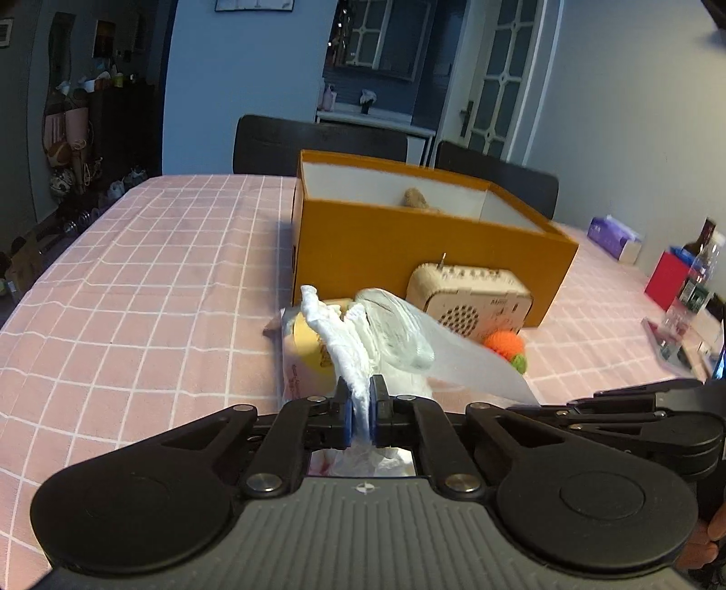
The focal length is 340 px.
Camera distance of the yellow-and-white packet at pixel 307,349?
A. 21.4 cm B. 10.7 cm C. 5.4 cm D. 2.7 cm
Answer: A
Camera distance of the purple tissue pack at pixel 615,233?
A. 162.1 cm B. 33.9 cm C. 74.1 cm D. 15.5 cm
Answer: C
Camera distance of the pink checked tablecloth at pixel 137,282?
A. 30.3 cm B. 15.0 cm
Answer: A
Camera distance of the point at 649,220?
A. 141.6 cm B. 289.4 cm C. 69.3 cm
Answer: C
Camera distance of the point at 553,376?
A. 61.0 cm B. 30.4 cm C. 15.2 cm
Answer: B
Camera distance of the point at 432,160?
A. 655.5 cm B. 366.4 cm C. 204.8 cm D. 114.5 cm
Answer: C
